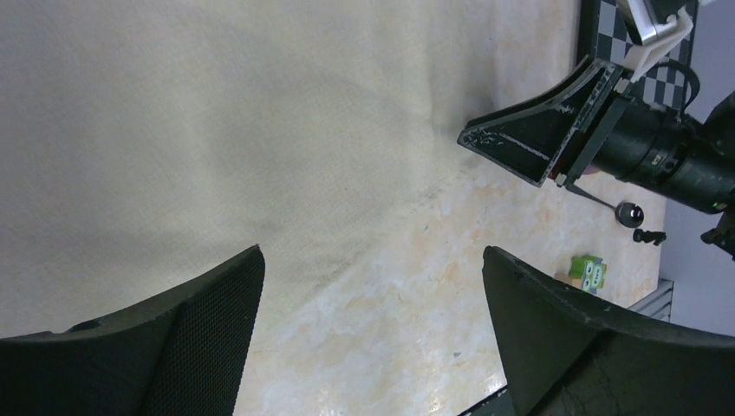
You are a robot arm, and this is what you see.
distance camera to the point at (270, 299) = 0.281 metres
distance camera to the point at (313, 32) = 0.271 metres
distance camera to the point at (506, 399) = 0.474 metres
